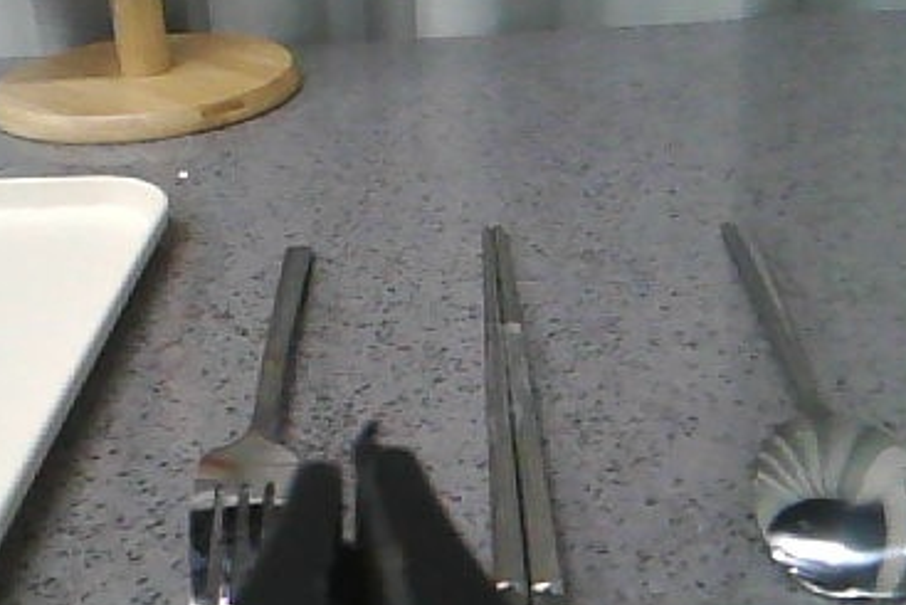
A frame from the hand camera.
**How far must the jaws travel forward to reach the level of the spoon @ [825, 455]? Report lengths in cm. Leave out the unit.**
13.9

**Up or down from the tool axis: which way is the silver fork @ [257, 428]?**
down

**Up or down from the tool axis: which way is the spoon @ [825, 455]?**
down

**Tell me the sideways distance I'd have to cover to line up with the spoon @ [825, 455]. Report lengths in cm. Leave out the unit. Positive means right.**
+10.5

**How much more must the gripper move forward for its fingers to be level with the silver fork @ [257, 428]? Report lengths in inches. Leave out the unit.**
6.8

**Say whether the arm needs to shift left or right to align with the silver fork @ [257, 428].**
left

